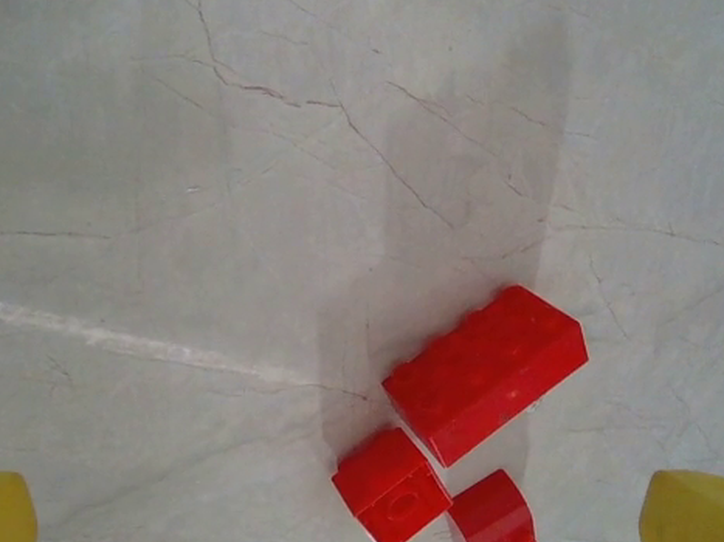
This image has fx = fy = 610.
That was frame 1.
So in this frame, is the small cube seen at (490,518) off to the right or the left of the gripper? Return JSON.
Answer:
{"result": "right"}
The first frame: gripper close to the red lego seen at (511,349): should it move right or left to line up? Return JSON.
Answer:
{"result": "right"}
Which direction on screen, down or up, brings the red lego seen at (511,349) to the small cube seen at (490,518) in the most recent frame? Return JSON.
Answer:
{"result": "down"}
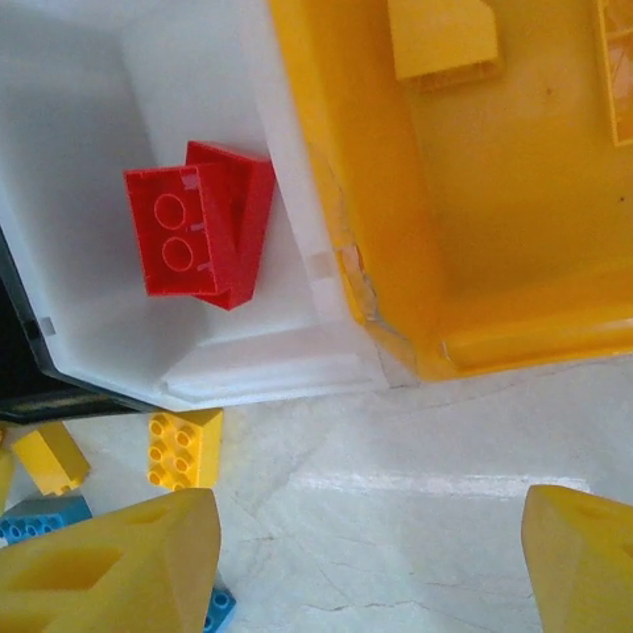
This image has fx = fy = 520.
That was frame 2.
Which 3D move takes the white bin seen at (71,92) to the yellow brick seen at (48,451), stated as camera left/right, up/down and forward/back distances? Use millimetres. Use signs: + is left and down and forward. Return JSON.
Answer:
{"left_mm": 71, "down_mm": 172, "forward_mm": 102}
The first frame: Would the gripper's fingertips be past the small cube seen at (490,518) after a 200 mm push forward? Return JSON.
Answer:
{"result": true}
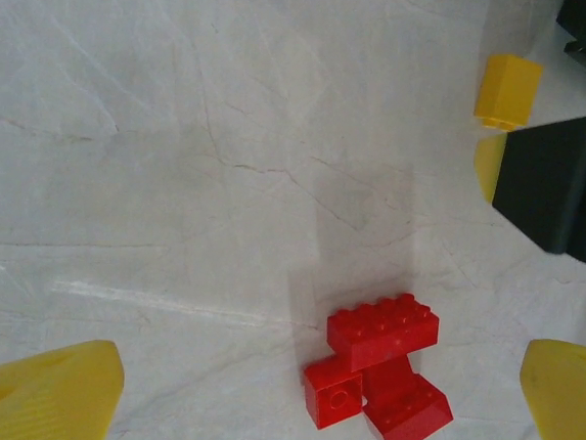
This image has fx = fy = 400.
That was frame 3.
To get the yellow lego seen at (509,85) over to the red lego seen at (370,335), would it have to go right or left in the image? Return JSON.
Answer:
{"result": "left"}
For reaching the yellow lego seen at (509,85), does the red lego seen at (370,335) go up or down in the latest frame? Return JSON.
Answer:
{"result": "up"}
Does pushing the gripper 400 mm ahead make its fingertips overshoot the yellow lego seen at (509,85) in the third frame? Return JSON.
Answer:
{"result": true}
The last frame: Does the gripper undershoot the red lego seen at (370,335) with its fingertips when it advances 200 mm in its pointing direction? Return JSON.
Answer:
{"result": false}
